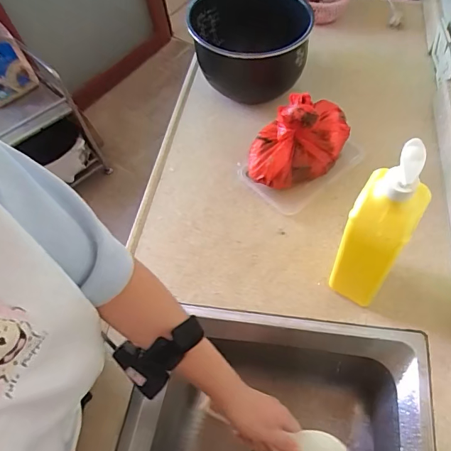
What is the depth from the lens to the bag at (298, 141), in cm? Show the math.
Edge pixels: (332, 102), (265, 186)
True size parallel to the image plane: about 18.3 cm
Apparent size = sqrt((332 - 265)^2 + (186 - 102)^2) = 107 px
Focal length: about 400 px
Depth = focal length * true size / apparent size = 400 * 18.3 / 107 = 68.4 cm
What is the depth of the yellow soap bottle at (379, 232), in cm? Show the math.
Edge pixels: (424, 145), (337, 294)
True size parallel to the image plane: about 21.6 cm
Apparent size = sqrt((424 - 337)^2 + (294 - 145)^2) = 173 px
Depth = focal length * true size / apparent size = 400 * 21.6 / 173 = 49.9 cm
